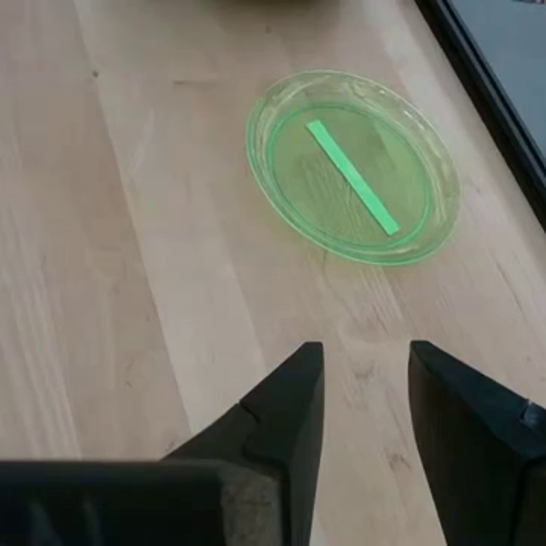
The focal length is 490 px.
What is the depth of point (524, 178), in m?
0.40
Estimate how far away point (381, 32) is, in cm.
42.3
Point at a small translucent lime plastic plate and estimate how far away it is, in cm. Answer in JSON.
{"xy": [352, 167], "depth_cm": 34.2}
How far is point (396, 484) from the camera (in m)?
0.26
